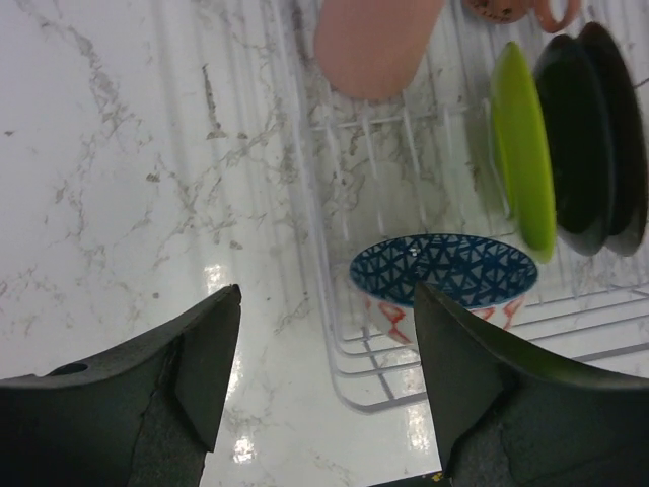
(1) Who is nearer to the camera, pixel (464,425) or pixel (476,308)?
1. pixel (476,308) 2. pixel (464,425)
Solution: 2
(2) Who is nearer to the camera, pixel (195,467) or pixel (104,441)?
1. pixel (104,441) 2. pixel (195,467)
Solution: 1
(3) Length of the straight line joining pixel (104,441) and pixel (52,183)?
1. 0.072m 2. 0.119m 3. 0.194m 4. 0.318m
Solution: 4
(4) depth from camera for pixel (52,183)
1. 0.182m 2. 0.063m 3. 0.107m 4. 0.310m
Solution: 4
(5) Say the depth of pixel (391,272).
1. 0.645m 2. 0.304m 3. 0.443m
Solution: 2
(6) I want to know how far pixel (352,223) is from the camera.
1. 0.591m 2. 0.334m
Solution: 2
